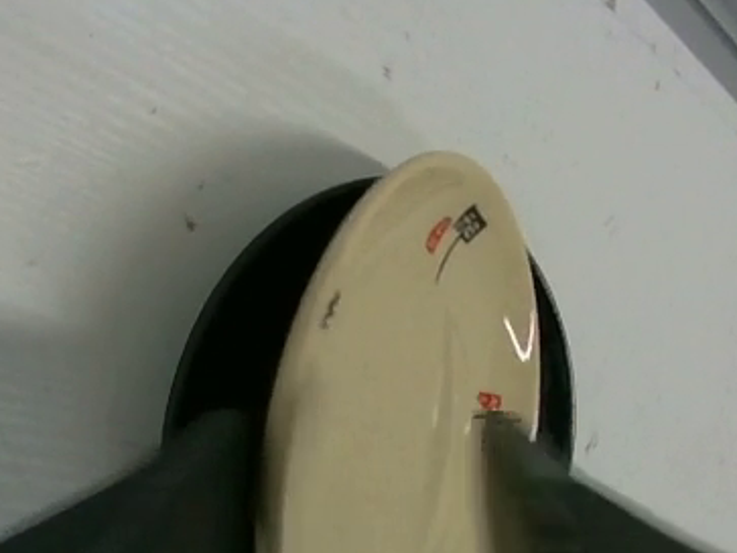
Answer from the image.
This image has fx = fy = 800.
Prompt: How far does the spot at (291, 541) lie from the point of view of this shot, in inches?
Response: I'd estimate 5.8in.

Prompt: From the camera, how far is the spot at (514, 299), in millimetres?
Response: It's 211mm away.

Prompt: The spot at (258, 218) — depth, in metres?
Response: The spot at (258, 218) sits about 0.207m away.

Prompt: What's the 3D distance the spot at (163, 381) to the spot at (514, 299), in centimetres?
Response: Somewhere around 9.2cm.

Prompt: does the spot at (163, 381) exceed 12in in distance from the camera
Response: no

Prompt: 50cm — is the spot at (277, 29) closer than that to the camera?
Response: yes

